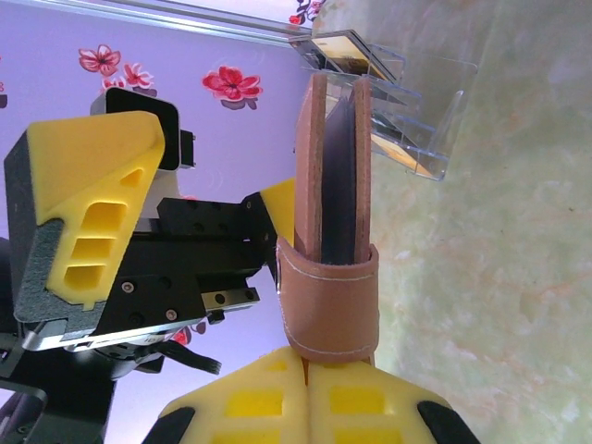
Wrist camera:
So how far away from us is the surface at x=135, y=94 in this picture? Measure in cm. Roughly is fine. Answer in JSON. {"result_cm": 20}
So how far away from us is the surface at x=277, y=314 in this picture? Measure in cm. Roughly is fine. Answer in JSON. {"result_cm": 73}
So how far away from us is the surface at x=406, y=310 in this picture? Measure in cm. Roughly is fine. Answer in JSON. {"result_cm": 38}
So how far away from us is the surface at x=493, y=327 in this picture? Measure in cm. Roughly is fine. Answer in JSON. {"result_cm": 27}
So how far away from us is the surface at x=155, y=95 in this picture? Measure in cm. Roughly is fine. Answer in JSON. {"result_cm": 69}
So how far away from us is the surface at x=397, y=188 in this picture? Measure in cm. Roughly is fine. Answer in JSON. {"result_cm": 41}
